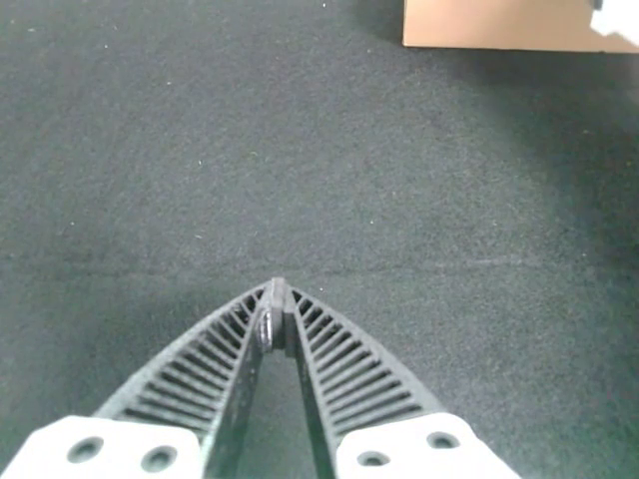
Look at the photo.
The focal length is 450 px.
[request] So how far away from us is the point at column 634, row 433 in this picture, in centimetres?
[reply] About 15.9 centimetres
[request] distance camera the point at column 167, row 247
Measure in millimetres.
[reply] About 201 millimetres
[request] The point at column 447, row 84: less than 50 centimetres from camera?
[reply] Yes
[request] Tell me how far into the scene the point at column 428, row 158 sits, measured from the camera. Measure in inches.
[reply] About 8.8 inches
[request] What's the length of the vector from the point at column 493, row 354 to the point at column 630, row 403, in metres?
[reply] About 0.050 metres
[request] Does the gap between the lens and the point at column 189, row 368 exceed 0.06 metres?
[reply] Yes
